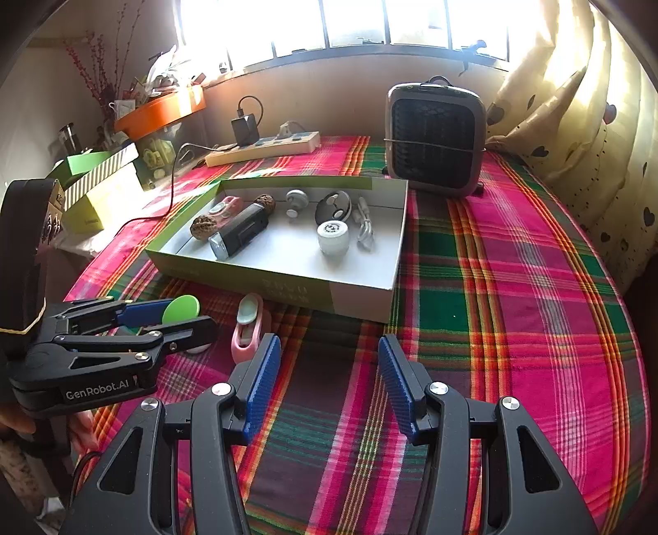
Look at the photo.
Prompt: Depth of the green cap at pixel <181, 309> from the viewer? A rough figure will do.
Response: Somewhere near 0.16 m.

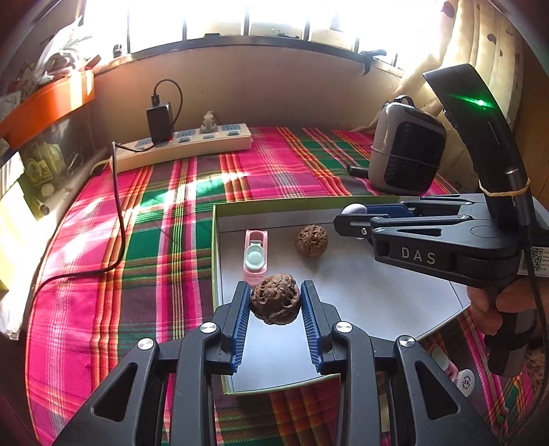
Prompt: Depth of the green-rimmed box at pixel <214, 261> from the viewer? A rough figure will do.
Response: Somewhere near 0.14 m.

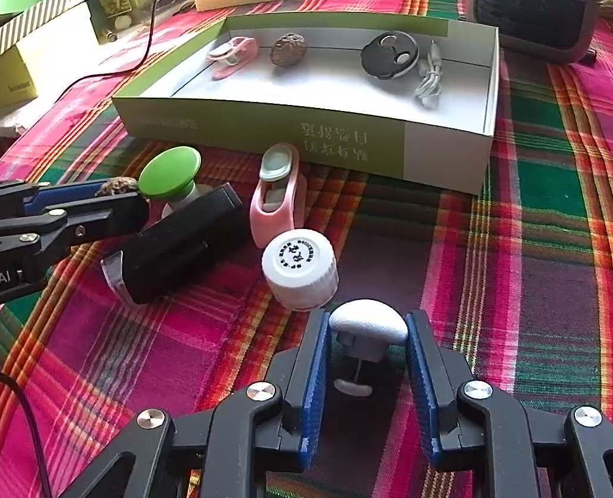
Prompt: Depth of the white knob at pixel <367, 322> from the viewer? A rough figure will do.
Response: Somewhere near 0.11 m.

